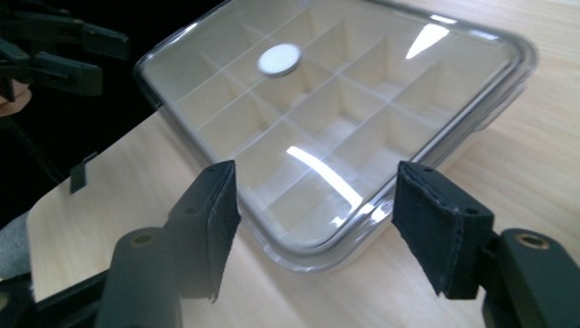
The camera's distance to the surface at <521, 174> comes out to 219 mm.
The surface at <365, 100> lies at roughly 251 mm from the camera.
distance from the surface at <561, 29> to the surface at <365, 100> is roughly 210 mm
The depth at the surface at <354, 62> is 271 mm.
